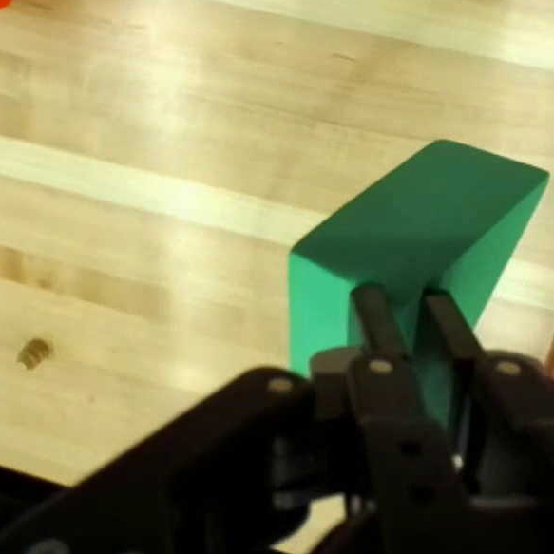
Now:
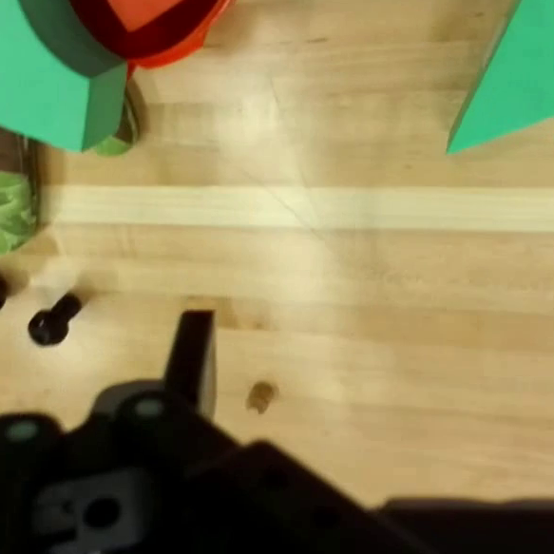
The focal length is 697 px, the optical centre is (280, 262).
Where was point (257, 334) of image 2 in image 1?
[42, 291]
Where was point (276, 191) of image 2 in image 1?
[78, 158]
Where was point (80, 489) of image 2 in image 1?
on the gripper
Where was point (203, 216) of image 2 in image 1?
[6, 166]
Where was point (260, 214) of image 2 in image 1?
[61, 176]
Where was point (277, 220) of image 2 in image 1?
[76, 186]
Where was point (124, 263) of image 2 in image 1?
out of view
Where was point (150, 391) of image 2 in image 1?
on the gripper
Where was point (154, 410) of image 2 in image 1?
on the gripper
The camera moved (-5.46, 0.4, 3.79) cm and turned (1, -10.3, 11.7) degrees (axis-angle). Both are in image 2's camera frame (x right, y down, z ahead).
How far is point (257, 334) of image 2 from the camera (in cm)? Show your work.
In image 1: (42, 291)
Lens distortion: small
With the camera's turn undone = (42, 291) rotated by (-1, 10.3, -11.7) degrees = (186, 335)
Parallax in x = 186 - 257 = -71 px
Pixels from centre = 186 - 280 = -94 px
Depth = (focal length * move right - pixels from centre * move ahead) / parallax = (697 * (-5.46) - (-94) * 3.79) / (-71) = (-3805.62 - (-356.26)) / (-71) = -3449.36 / (-71) = 48.6 cm
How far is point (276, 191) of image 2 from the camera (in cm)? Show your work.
In image 1: (78, 158)
Lens distortion: small
With the camera's turn undone = (78, 158) rotated by (-1, 10.3, -11.7) degrees = (193, 203)
Parallax in x = 193 - 276 = -83 px
Pixels from centre = 193 - 280 = -87 px
Depth = (focal length * move right - pixels from centre * move ahead) / parallax = (697 * (-5.46) - (-87) * 3.79) / (-83) = (-3805.62 - (-329.73)) / (-83) = -3475.89 / (-83) = 41.9 cm
